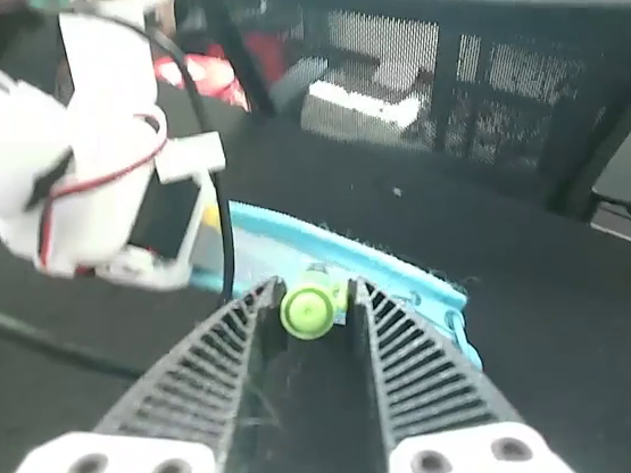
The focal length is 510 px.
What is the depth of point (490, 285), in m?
0.386
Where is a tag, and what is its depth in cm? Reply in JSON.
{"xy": [190, 156], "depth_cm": 16.9}
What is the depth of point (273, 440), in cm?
30.1
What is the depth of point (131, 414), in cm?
8.3
